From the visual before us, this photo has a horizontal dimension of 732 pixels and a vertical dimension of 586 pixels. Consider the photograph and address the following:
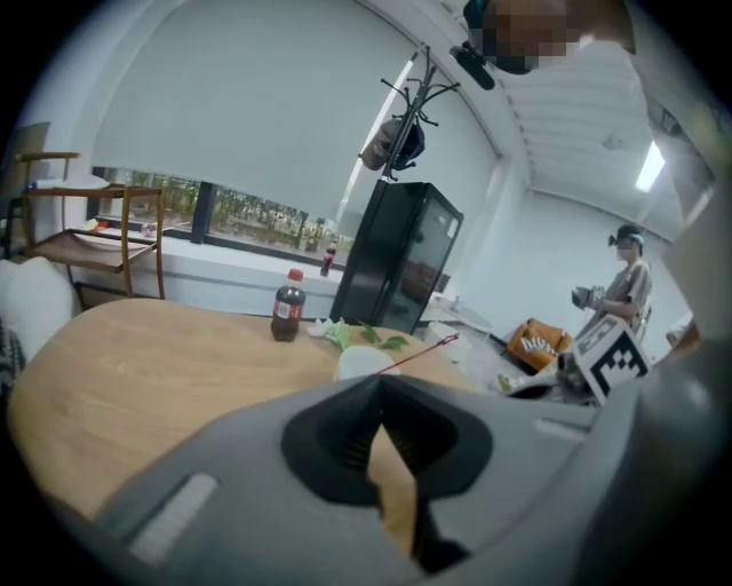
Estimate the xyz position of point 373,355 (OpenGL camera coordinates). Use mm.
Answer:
(3, -114, -287)

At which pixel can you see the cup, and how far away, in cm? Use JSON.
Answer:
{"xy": [363, 363], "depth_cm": 27.2}

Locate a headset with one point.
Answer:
[614,240]

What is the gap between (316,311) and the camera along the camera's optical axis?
105.9 cm

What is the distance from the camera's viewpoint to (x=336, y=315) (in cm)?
77.4

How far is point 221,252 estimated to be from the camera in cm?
75.3

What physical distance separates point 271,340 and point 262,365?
72mm

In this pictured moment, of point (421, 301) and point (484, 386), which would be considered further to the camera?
point (484, 386)

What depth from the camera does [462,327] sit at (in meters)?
2.373

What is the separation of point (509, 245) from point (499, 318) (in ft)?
3.858

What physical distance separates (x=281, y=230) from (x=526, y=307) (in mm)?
3122

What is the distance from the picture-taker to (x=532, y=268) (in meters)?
2.015

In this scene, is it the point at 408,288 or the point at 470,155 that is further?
the point at 470,155

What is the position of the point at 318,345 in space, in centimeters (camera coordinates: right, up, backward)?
(-11.8, -12.4, -36.3)

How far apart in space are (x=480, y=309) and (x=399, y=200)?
8.330 ft

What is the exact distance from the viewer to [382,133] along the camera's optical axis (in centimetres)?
58.9

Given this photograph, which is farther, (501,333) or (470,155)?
(501,333)

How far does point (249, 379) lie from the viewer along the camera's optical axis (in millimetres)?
215

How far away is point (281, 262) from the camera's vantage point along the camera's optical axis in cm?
98.4
